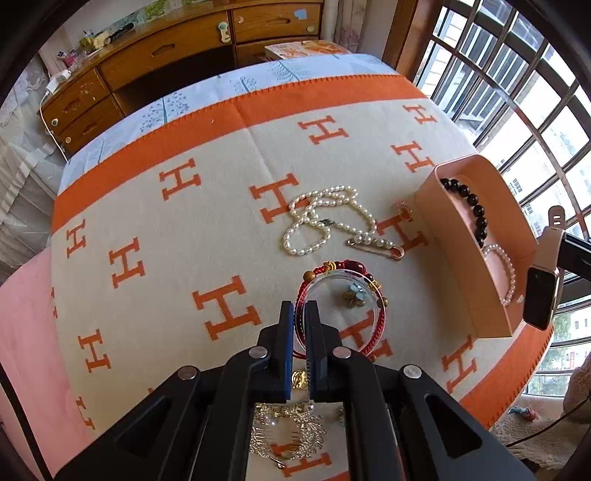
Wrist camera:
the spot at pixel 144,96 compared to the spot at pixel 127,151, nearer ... The spot at pixel 127,151
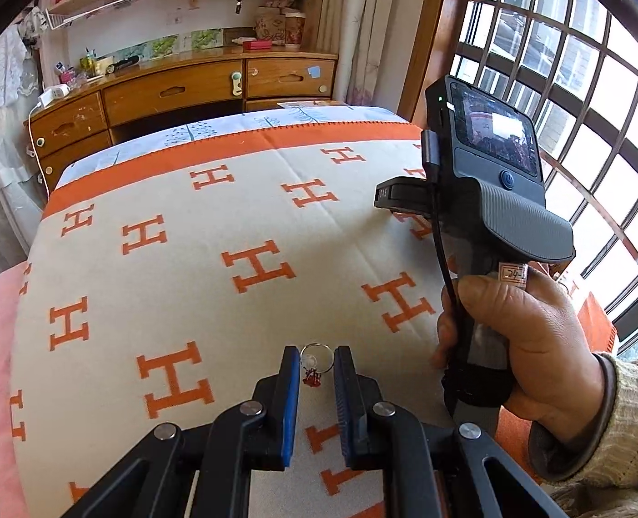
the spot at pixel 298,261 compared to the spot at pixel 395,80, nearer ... The spot at pixel 298,261
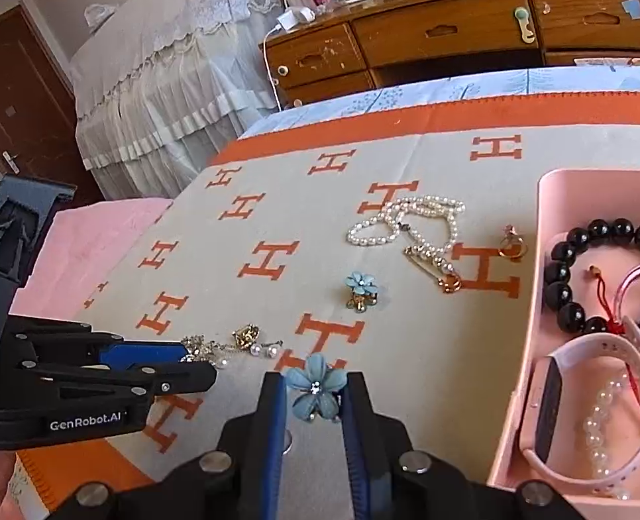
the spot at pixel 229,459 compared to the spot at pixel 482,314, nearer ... The spot at pixel 229,459
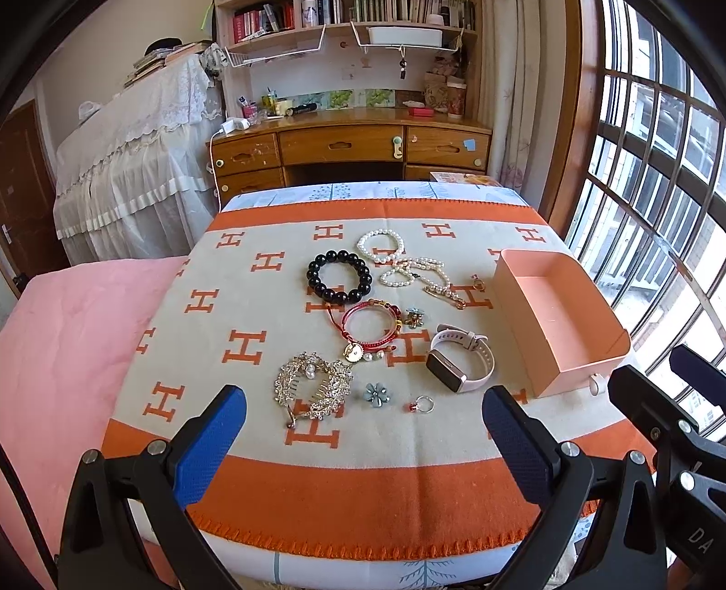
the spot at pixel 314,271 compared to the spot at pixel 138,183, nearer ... The spot at pixel 314,271
